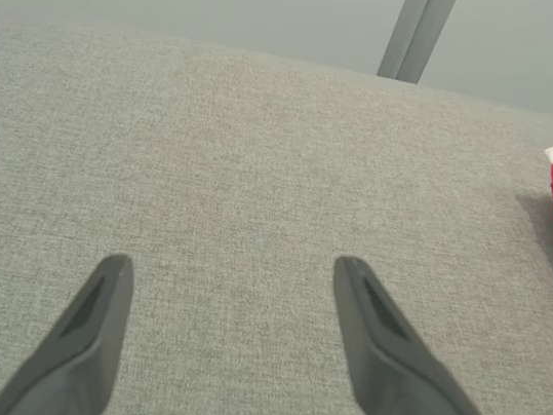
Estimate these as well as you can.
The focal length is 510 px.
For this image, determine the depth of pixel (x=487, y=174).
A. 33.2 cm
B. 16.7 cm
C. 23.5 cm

A

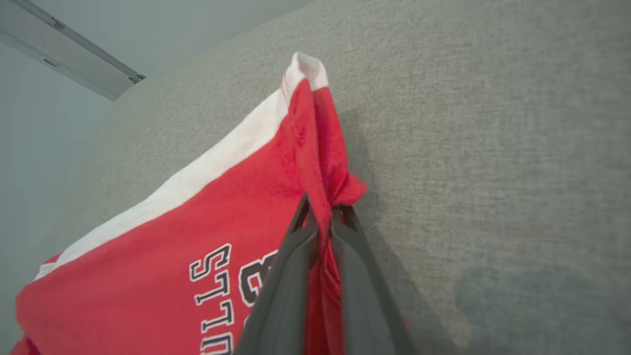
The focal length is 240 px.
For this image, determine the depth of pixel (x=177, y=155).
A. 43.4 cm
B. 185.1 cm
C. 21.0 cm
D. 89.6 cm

C

